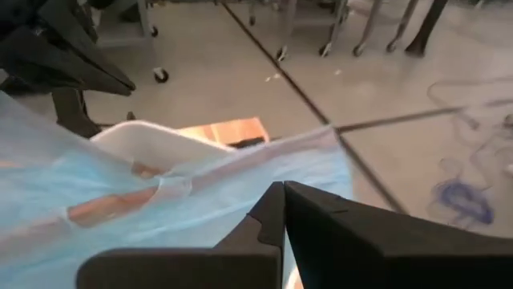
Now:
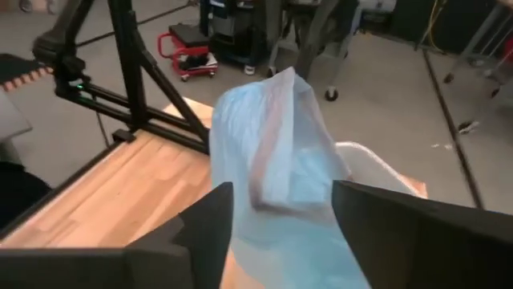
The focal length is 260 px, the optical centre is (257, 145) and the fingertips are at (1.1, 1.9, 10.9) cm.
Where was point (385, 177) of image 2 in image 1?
[182, 144]
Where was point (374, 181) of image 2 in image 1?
[175, 152]
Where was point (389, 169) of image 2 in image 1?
[182, 134]
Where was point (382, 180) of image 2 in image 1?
[181, 147]
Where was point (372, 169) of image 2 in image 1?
[164, 141]
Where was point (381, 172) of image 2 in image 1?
[176, 139]
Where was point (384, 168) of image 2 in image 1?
[175, 135]
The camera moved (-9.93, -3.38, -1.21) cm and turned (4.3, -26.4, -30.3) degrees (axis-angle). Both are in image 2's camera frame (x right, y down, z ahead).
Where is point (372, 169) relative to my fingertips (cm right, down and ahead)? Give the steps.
Same point in image 1: (164, 141)
Lens distortion: small
Corrected for the turn = (164, 141) rotated by (-4.3, 26.4, 30.3) degrees = (291, 146)
Disparity in x = 291 - 372 = -81 px
Pixels from centre = 291 - 257 = 34 px
Depth = (focal length * move right - pixels from centre * move ahead) / disparity = (260 * (-9.93) - 34 * (-1.21)) / (-81) = (-2581.8 - (-41.14)) / (-81) = -2540.66 / (-81) = 31.4 cm
Right of the camera = (x - centre x) * depth / focal length = (372 - 257) * 31.4 / 260 = 13.9 cm
Down from the camera = (y - centre y) * depth / focal length = (169 - 145) * 31.4 / 260 = 2.9 cm
From the fingertips = (right, down, depth) - fingertips = (13.9, 2.9, 31.4) - (1.1, 1.9, 10.9) = (12.8, 1.0, 20.5) cm
Is that point where the fingertips would close? no
